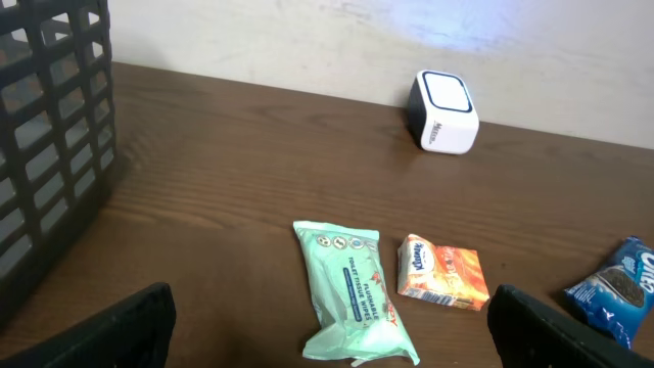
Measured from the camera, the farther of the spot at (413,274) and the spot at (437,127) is the spot at (437,127).
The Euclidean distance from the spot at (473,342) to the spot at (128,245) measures 303 millimeters.
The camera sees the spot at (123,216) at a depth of 306 millimeters.
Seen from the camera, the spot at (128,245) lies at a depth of 283 millimeters.
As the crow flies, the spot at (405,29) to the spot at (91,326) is 590 millimeters.
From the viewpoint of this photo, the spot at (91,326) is 70 millimeters away.
